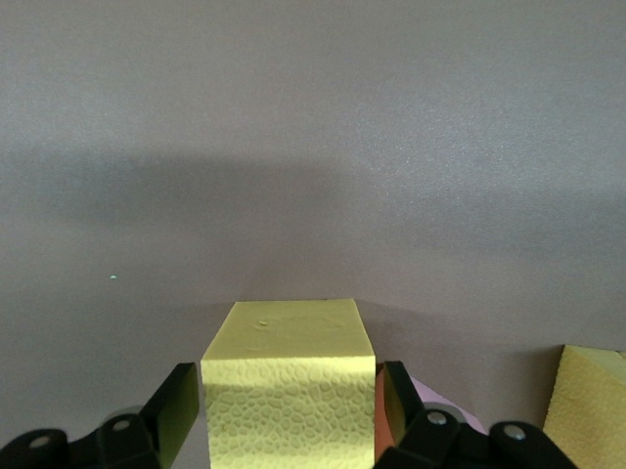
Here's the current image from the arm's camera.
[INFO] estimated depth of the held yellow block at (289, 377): 129 millimeters
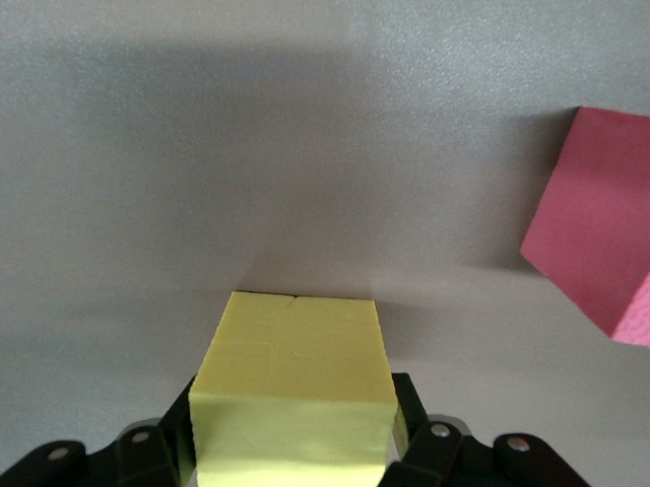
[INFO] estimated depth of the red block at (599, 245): 119 millimeters
